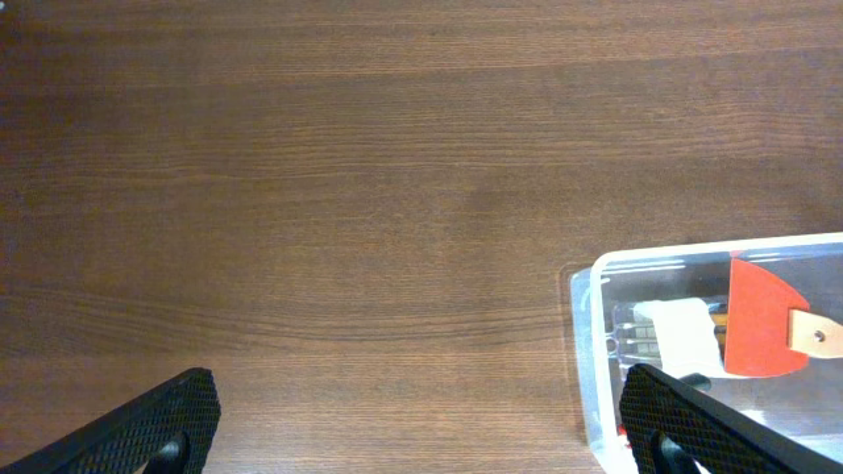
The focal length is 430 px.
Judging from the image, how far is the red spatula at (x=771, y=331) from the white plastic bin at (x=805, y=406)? Around 87 millimetres.
